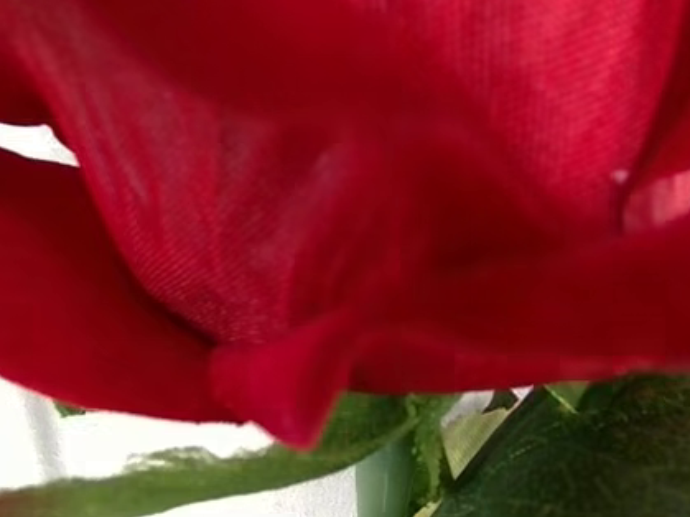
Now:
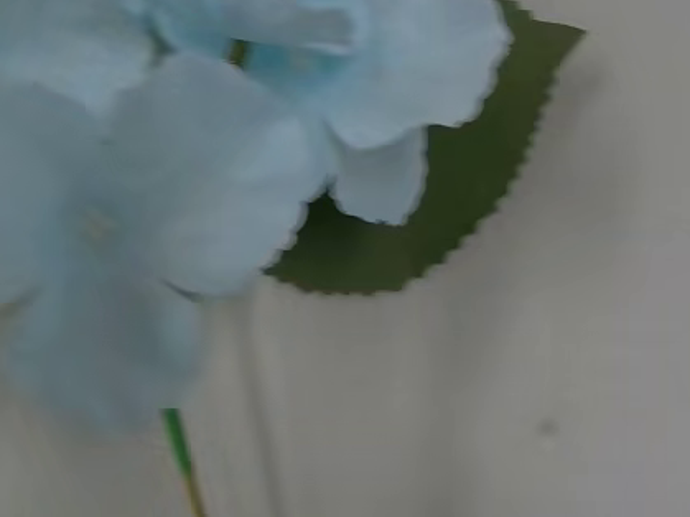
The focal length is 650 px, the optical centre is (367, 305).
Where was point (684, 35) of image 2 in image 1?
out of view
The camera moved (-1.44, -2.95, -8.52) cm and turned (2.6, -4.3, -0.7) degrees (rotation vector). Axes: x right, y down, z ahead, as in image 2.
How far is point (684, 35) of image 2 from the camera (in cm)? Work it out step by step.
Match in image 1: out of view, so can't triangulate
Depth by eye ≈ 17.4 cm
